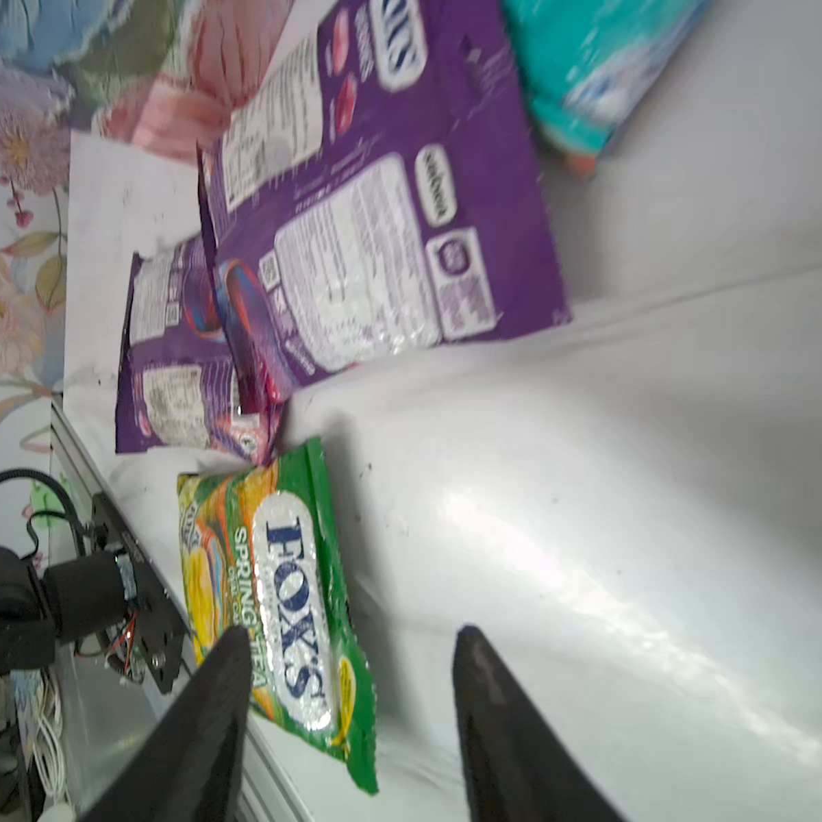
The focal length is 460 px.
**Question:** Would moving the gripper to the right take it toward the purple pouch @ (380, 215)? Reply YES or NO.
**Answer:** YES

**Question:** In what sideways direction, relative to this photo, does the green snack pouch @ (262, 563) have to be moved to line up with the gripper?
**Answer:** right

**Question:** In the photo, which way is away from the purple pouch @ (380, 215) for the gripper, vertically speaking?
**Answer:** down

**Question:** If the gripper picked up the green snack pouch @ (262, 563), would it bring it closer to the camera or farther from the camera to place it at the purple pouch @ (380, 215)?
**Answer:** closer

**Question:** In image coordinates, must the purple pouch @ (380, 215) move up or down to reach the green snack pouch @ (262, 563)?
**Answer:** down

